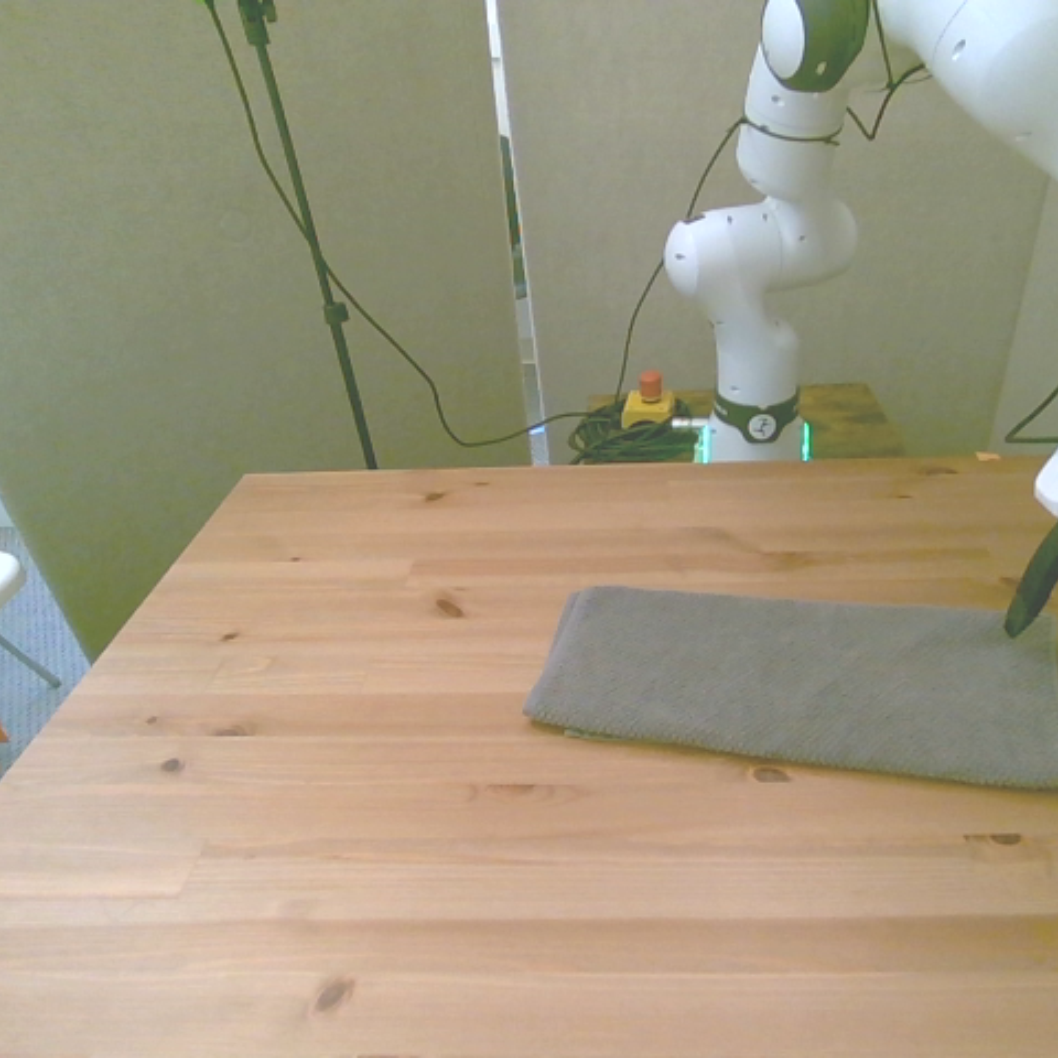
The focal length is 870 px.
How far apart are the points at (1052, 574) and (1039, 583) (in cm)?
1.4
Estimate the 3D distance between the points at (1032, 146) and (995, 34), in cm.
9.8
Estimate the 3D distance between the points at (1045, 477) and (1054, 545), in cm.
5.8
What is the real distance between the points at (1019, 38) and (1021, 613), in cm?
42.4
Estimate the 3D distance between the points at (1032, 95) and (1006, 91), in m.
0.020
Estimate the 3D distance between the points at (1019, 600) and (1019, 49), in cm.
40.8
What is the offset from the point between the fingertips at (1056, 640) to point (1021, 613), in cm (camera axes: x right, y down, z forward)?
-3.8, -2.3, -2.3
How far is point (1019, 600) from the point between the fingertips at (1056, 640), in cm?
5.3
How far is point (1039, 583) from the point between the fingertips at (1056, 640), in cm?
6.6
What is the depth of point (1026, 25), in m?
0.634
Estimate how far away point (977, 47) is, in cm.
65.6
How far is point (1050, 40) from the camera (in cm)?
63.5
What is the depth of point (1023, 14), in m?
0.634
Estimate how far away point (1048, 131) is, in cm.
68.5
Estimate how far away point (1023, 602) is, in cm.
65.5
